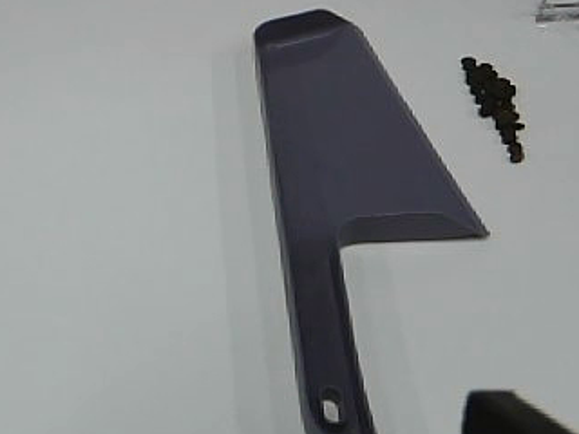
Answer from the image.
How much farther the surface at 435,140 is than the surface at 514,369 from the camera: 10.8 centimeters.
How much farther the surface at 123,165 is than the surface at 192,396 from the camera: 10.3 centimeters.
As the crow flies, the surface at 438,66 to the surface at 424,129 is 6.4 centimeters.
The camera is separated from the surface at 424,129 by 55.5 centimeters.
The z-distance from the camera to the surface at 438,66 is 59.8 centimeters.
